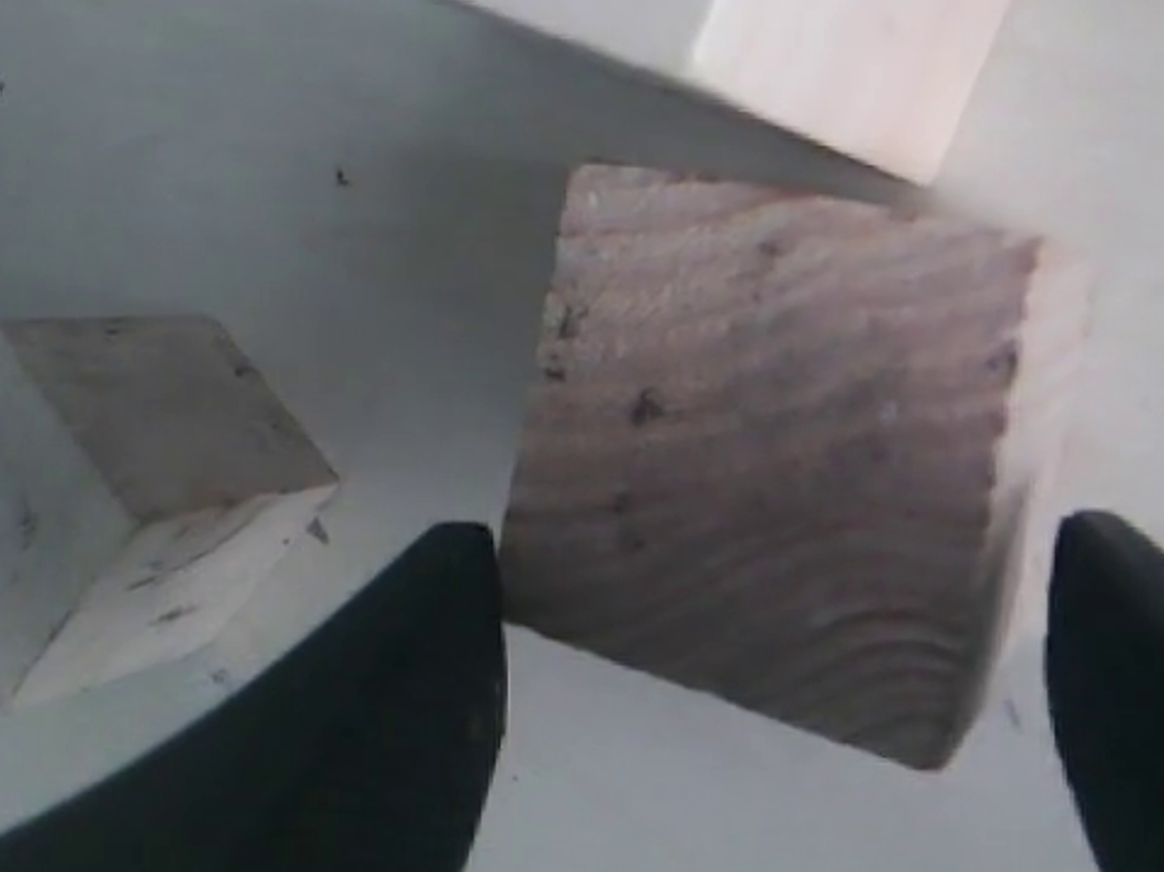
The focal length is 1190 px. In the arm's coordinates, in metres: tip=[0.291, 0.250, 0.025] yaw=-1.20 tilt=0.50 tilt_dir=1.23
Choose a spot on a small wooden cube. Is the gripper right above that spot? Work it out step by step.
Small wooden cube: at (147, 479)
Spot straight below the gripper: (776, 608)
Error right in the picture ≈ -0.095 m
Error up in the picture ≈ 0.001 m
Picture right, in the arm's axes = (cos(yaw), sin(yaw)) = (cos(-1.20), sin(-1.20)) = (0.362, -0.932)
Picture up, in the arm's axes = (-sin(yaw), cos(yaw)) = (0.932, 0.362)
Move = error right · picture right + error up · picture up = -0.095 · (0.362, -0.932) + 0.001 · (0.932, 0.362) = (-0.033, 0.089) m
Goal = tip + move = (0.291, 0.250) + (-0.033, 0.089) = (0.258, 0.339) m
Distance to move = √((-0.033)² + 0.089²) = 0.095 m
Lined up (within 0.02 m)? 0.095 ≥ 0.02, so no
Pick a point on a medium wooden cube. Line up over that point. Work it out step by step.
Medium wooden cube: at (778, 470)
Spot straight below the gripper: (776, 608)
Error right in the picture ≈ 0.003 m
Error up in the picture ≈ 0.016 m
Picture right, in the arm's axes = (cos(yaw), sin(yaw)) = (cos(-1.20), sin(-1.20)) = (0.362, -0.932)
Picture up, in the arm's axes = (-sin(yaw), cos(yaw)) = (0.932, 0.362)
Move = error right · picture right + error up · picture up = 0.003 · (0.362, -0.932) + 0.016 · (0.932, 0.362) = (0.016, 0.003) m
Goal = tip + move = (0.291, 0.250) + (0.016, 0.003) = (0.307, 0.253) m
Distance to move = √(0.016² + 0.003²) = 0.016 m
Lined up before moving (within 0.02 m)? 0.016 < 0.02, so yes
